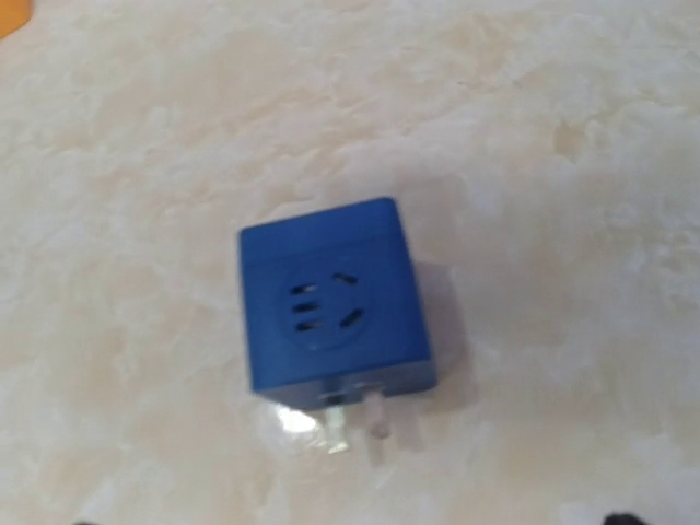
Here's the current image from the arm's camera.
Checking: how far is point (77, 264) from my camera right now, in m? ~0.274 metres
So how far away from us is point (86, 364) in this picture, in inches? ~9.9 inches
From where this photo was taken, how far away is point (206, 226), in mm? ~267 millimetres
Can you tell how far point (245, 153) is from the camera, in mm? ~278 millimetres
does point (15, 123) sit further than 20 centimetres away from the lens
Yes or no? Yes
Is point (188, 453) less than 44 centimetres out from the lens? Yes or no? Yes
